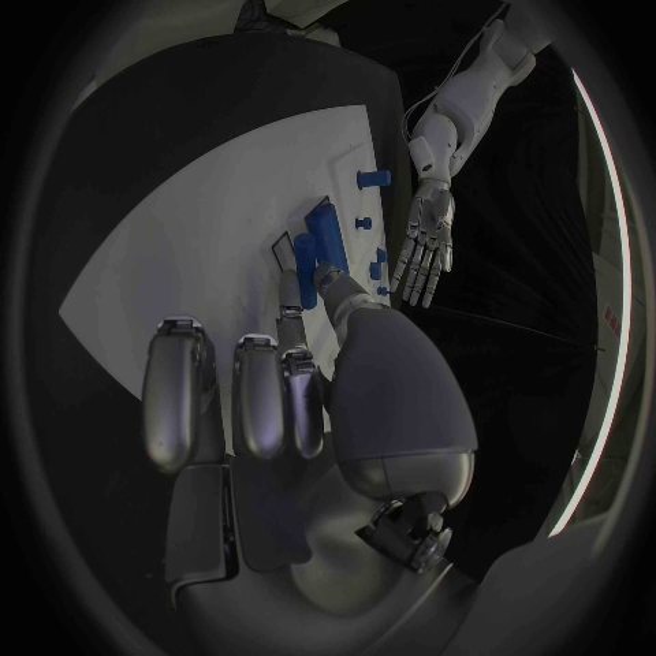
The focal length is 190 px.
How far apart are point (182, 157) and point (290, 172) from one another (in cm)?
9.0

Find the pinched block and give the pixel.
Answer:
(306, 254)

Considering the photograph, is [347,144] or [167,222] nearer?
[167,222]

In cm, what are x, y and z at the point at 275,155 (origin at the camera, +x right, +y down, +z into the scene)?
(-3.9, -11.2, 12.1)

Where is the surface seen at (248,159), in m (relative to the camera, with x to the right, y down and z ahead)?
(-0.054, -0.097, 0.105)

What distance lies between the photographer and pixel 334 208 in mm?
146

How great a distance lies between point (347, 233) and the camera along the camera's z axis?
217 millimetres

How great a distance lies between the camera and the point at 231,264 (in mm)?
114

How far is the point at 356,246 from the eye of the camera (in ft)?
0.794

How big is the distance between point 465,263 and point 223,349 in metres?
0.922

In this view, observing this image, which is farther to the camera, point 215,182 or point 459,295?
point 459,295

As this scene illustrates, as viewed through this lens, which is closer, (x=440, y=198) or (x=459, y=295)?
(x=440, y=198)

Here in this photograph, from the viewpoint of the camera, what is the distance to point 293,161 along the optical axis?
0.136 m

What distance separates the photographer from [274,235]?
138 mm

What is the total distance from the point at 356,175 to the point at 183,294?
229mm

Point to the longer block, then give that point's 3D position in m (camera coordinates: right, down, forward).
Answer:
(327,226), at (0.003, -0.067, 0.143)

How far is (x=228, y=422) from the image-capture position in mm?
127

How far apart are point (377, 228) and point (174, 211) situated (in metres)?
0.307

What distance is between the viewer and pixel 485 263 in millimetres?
613
